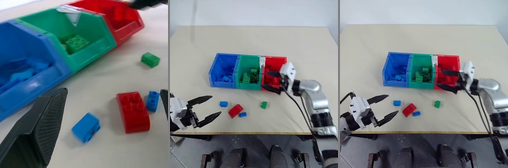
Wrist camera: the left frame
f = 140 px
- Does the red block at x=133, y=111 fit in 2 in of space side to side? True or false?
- True.
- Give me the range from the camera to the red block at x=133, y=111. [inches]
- Around 7.1 in.
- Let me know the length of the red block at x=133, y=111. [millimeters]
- Around 56 mm.
